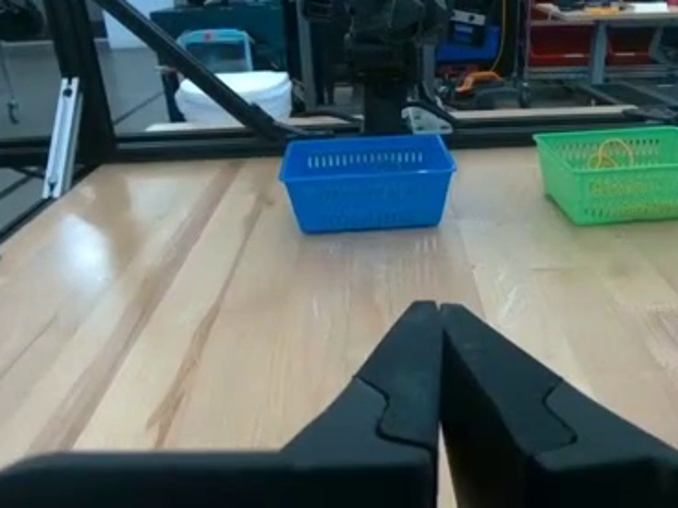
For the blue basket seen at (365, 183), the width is 5.5 inches.
